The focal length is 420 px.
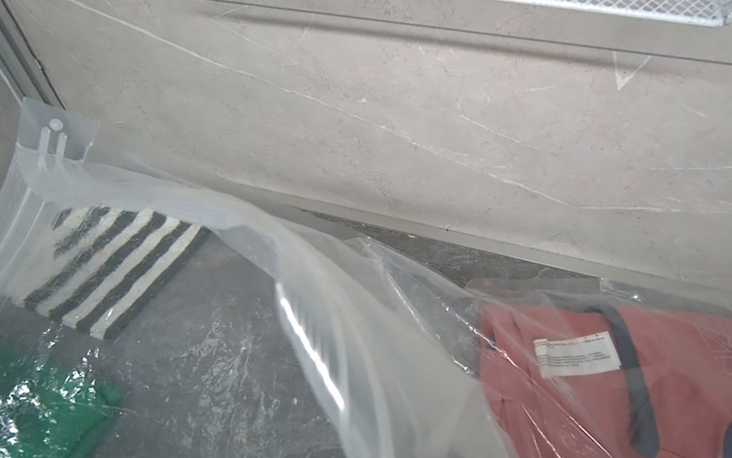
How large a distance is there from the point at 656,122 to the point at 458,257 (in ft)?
0.783

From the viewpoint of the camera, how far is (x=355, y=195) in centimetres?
56.5

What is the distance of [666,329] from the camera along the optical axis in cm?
39.8

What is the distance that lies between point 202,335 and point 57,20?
42.1cm

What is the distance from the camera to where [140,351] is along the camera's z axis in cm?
43.9

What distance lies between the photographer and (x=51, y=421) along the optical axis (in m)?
0.390

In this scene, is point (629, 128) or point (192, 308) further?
point (192, 308)

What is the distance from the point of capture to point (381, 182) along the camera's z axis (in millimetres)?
533

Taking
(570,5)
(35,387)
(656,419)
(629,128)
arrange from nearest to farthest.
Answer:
(570,5)
(656,419)
(629,128)
(35,387)

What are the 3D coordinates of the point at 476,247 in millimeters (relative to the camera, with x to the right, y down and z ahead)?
(139, 22, 515)

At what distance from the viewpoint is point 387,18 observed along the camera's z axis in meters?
0.405

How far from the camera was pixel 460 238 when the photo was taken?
0.525 m

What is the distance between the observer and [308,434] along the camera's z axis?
37.3cm

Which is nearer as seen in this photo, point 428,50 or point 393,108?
point 428,50

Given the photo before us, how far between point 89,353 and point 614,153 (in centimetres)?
54.7

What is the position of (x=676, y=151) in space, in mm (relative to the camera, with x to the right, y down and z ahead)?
(295, -68, 376)

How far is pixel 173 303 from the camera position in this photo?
47.6 centimetres

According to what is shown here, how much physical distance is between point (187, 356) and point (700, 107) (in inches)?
20.52

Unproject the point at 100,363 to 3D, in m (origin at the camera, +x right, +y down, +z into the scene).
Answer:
(-0.252, 0.121, 0.432)

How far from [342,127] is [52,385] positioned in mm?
365

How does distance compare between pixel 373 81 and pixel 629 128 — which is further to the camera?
pixel 373 81

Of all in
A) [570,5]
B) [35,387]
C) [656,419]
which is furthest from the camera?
[35,387]

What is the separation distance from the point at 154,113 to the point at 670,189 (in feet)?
2.084
